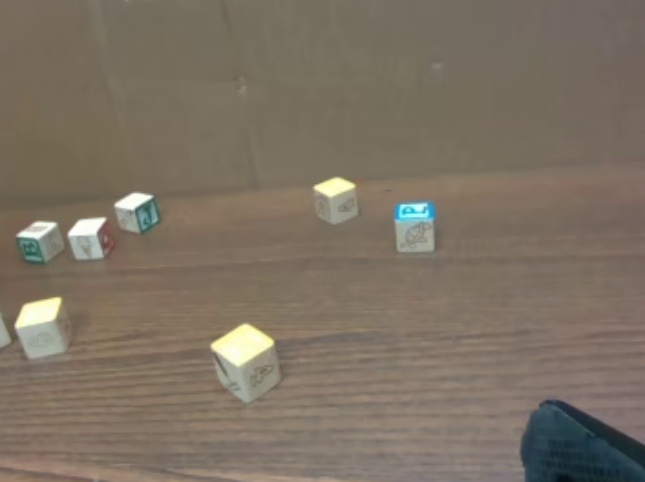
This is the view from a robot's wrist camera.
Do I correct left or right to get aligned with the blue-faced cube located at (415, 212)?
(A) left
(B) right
(B)
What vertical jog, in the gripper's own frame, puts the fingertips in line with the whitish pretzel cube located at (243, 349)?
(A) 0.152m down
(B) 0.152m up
(A)
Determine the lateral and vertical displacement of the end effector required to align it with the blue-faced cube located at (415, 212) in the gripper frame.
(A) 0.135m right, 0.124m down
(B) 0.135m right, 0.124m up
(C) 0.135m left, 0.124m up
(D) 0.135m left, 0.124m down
(A)
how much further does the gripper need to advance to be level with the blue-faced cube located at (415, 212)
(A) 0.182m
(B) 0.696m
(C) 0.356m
(C)
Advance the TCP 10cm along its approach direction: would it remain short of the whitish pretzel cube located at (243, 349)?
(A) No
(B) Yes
(B)
